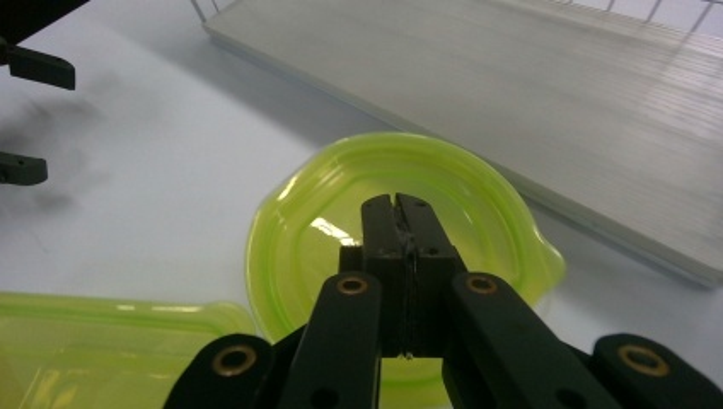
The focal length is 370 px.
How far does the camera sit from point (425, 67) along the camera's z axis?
24.9cm

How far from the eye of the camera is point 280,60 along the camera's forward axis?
279 mm

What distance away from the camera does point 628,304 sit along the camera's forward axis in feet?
0.553

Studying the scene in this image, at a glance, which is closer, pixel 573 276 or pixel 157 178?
pixel 573 276

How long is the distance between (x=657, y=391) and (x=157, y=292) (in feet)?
0.749

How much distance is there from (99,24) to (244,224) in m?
0.325

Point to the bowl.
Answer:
[326,212]

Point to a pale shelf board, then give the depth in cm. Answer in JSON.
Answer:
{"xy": [531, 94], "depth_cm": 22.2}

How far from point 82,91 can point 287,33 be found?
0.194 metres

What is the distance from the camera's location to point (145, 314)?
20.6 cm

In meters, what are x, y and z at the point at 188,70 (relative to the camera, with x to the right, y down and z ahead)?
(-0.148, -0.115, 0.317)

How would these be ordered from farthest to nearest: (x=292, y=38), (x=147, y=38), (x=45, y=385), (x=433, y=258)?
1. (x=147, y=38)
2. (x=292, y=38)
3. (x=45, y=385)
4. (x=433, y=258)

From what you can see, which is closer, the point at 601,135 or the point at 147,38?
the point at 601,135

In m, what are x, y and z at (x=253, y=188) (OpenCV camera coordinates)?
(-0.070, -0.010, 0.240)

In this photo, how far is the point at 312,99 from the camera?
273mm

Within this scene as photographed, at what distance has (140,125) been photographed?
0.290 meters

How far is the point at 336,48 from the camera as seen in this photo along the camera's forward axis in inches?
10.84

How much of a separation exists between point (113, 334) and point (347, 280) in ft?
0.631

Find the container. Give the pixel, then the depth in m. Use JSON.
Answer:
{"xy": [92, 341], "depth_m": 0.201}

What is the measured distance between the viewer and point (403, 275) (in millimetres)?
80
